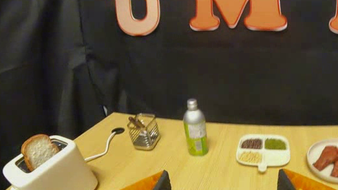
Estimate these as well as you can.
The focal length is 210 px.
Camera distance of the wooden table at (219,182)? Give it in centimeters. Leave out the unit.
51.1
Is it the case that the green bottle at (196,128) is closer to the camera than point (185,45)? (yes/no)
yes
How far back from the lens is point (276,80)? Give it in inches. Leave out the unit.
29.0
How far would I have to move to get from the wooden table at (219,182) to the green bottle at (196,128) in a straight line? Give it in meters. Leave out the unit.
0.189
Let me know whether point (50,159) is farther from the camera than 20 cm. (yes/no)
yes
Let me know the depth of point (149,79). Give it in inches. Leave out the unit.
42.0
